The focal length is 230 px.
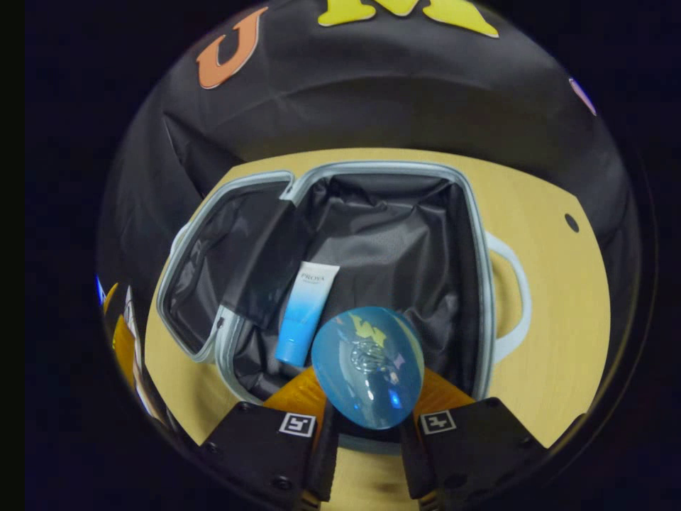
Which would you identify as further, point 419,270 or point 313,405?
point 419,270

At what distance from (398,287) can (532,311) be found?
197 mm

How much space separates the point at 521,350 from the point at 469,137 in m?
0.548

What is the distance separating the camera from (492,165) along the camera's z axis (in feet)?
1.373

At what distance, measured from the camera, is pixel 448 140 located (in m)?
0.477

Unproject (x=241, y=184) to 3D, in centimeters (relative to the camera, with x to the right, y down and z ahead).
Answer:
(-19.1, -15.9, 40.2)

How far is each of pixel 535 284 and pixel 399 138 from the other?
475mm

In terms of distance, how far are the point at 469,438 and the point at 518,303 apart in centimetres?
28.1

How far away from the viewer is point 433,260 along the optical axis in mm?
274

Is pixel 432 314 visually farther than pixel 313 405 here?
Yes

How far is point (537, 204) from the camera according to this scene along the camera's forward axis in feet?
1.086

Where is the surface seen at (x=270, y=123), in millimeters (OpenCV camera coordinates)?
(-169, -352, 443)

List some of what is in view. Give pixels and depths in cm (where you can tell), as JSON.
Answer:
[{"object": "tube", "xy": [306, 312]}, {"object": "blue-capped bottle", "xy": [367, 367], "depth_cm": 7.5}, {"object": "open suitcase", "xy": [479, 284]}]

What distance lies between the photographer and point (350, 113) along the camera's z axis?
444mm

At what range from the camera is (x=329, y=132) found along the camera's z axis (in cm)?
48.4

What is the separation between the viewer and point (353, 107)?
1.411ft

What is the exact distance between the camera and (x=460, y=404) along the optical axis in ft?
0.228

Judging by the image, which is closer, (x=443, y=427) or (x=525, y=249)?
(x=443, y=427)
